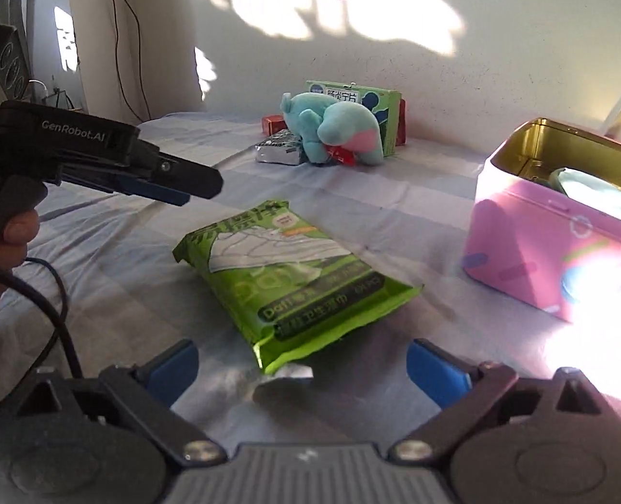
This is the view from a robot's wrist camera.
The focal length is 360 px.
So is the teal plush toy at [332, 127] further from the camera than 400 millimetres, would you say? No
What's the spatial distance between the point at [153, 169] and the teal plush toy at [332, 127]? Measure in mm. About 198 millimetres
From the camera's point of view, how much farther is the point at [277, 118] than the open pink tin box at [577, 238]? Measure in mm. About 337 millimetres
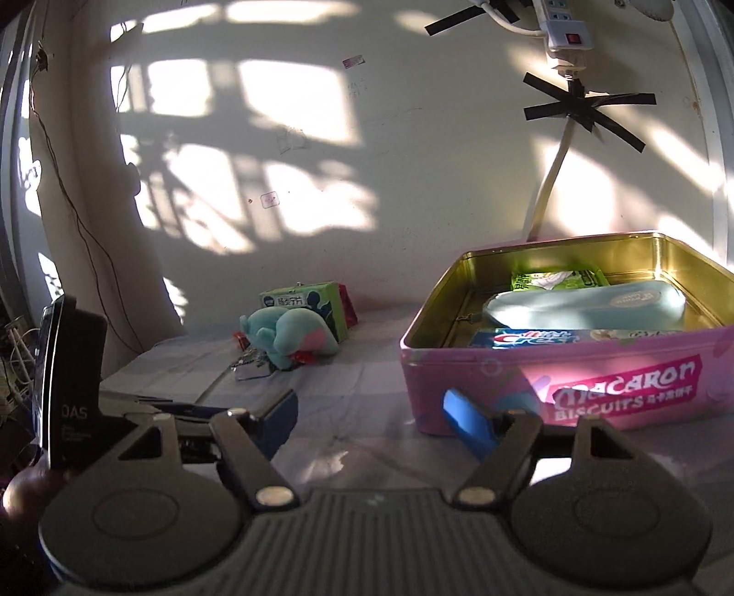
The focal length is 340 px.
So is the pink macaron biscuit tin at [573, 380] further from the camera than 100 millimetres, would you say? Yes
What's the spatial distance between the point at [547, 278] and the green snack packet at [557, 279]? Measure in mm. About 19 millimetres
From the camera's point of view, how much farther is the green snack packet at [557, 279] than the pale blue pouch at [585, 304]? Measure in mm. About 102 millimetres
